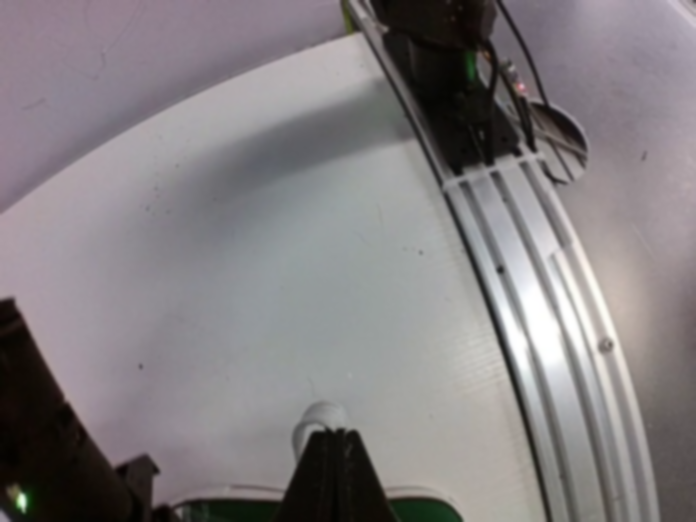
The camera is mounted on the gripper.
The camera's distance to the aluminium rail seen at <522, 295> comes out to 255 millimetres.
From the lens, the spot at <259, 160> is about 366 millimetres away.
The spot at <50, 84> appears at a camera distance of 359 millimetres.
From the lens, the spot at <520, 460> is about 224 millimetres away.
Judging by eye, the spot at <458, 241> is 293 millimetres from the camera.
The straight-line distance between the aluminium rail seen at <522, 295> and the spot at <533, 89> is 214 millimetres.
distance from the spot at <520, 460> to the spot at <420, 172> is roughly 255 millimetres
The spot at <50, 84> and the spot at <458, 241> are 540 millimetres apart.
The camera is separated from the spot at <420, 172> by 323 millimetres.
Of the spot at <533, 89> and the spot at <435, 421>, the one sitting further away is the spot at <533, 89>.
